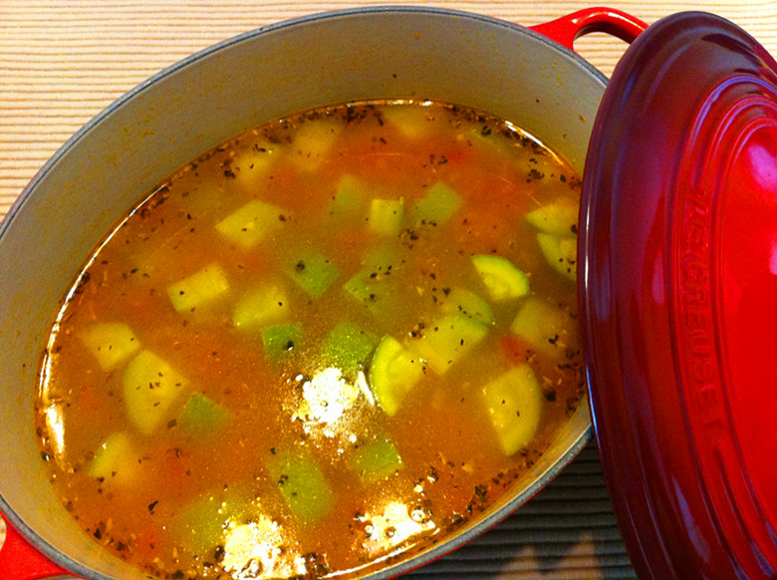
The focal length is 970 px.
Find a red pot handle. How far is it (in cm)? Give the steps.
Location: (591, 25)
Edge pixels: (532, 29), (645, 23)
Size in pixels = sqrt((645 - 532)^2 + (29 - 23)^2) = 113 px
Real size: about 5.8 cm
Depth = focal length * real size / size in pixels = 970 * 5.8 / 113 = 49.8 cm
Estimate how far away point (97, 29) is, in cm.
63.8
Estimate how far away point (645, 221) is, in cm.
40.1
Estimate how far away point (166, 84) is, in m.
0.53
